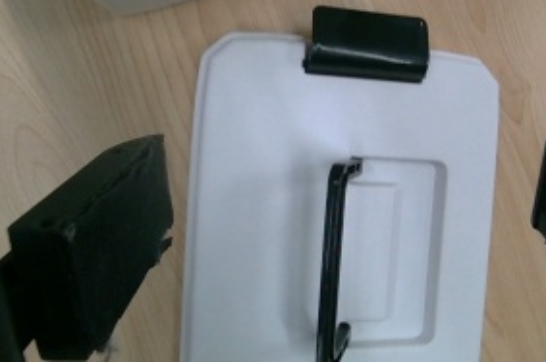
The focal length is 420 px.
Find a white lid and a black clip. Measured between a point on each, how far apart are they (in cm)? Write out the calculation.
White lid: at (265, 218), depth ≈ 22.6 cm
Black clip: at (367, 45), depth ≈ 22.3 cm
Difference across the image ≈ 10.8 cm
Depth difference = 22.6 − 22.3 = 0.3 cm
Total distance = √(difference across the image² + depth difference²) = √(10.8² + 0.3²) = 10.8 cm
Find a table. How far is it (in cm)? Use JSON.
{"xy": [14, 93], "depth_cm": 22.6}
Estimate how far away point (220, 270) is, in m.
0.22
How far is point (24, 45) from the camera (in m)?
0.23
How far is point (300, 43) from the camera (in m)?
0.23
